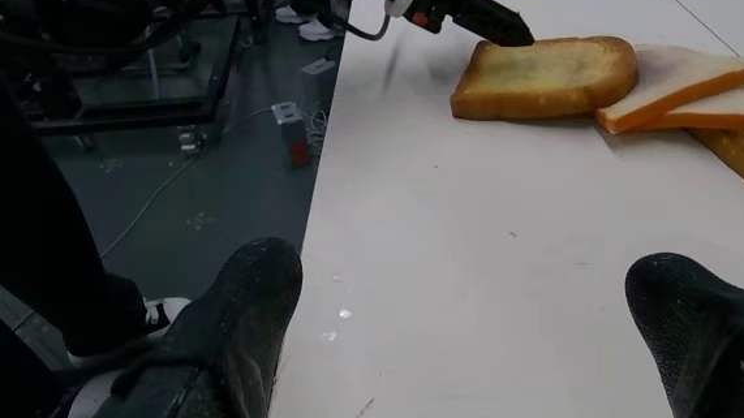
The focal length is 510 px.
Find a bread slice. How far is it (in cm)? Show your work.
Position in the image: (549, 78)
Edge pixels: (460, 82), (636, 74)
Size in pixels = √((636 − 460)² + (82 − 74)²) = 176 px
Actual size ≈ 13.5 cm
Distance from the camera = focal length × actual size ÷ size in pixels = 510 × 13.5 ÷ 176 = 39.1 cm
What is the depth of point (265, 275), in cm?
8.7
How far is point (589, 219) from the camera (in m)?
0.32
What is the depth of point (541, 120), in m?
0.41
